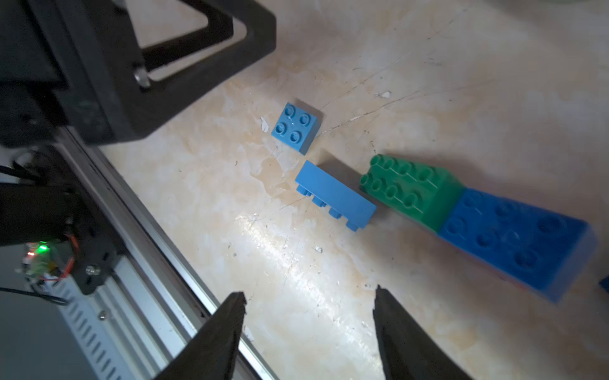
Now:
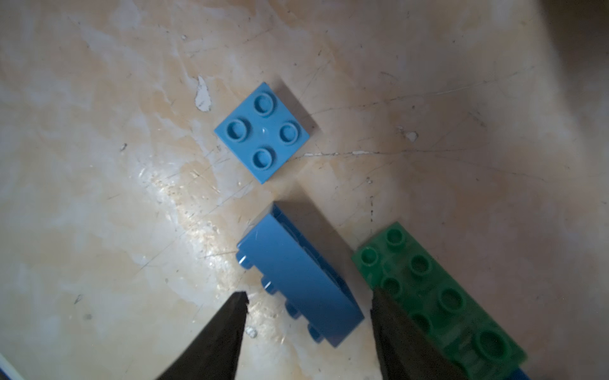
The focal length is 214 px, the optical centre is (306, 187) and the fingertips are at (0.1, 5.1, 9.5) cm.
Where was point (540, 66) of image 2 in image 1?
[470, 6]
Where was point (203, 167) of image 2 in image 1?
[271, 160]
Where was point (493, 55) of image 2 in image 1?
[427, 21]
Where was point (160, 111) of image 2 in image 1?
[247, 140]
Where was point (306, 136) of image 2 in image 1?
[314, 118]
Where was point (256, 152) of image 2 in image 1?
[291, 134]
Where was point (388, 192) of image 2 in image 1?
[382, 134]
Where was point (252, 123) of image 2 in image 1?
[286, 123]
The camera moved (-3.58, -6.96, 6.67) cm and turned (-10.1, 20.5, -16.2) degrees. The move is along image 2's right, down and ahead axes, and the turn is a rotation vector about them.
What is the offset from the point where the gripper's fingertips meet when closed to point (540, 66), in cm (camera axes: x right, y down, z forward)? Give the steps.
Same point in image 1: (470, 6)
Lens distortion: small
Corrected for the turn = (470, 6) rotated by (10.1, -20.5, 16.2) degrees = (427, 25)
Parallax in x = 427 - 540 = -113 px
Pixels from centre = 427 - 306 = 121 px
Depth = (focal length * move right - pixels from centre * move ahead) / parallax = (214 * (-3.58) - 121 * 6.67) / (-113) = (-766.12 - 807.07) / (-113) = -1573.19 / (-113) = 13.9 cm
Right of the camera: about 15.4 cm
Down from the camera: about -7.4 cm
Offset = (right, down, depth) - fingertips = (15.4, -7.4, 13.9) - (0.1, 5.1, 9.5) = (15.3, -12.5, 4.4) cm
If I closed now, would that point be between the fingertips? no
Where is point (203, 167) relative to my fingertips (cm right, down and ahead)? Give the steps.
Same point in image 1: (271, 160)
Lens distortion: small
Corrected for the turn = (271, 160) rotated by (10.1, -20.5, 16.2) degrees = (198, 92)
Parallax in y = 92 - 167 = -75 px
Pixels from centre = 92 - 187 = -95 px
Depth = (focal length * move down - pixels from centre * move ahead) / parallax = (214 * (-6.96) - (-95) * 6.67) / (-75) = (-1489.44 - (-633.65)) / (-75) = -855.79 / (-75) = 11.4 cm
Right of the camera = (x - centre x) * depth / focal length = (203 - 306) * 11.4 / 214 = -5.5 cm
Down from the camera = (y - centre y) * depth / focal length = (167 - 187) * 11.4 / 214 = -1.1 cm
Offset = (right, down, depth) - fingertips = (-5.5, -1.1, 11.4) - (0.1, 5.1, 9.5) = (-5.6, -6.2, 1.9) cm
If I closed now, would that point be between the fingertips? no
